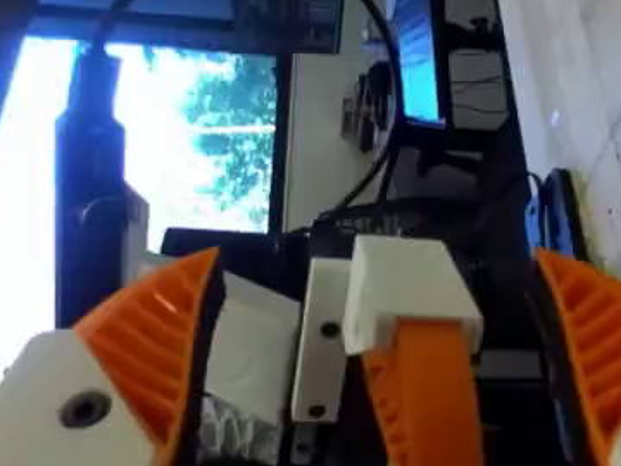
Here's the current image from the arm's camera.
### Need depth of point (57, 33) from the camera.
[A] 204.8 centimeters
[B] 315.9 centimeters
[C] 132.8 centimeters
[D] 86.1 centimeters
B

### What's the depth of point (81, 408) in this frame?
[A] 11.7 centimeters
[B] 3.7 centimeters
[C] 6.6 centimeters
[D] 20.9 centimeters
A

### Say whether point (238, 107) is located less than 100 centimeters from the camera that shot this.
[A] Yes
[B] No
B

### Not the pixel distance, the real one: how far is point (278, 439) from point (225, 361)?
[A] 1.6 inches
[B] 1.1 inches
A

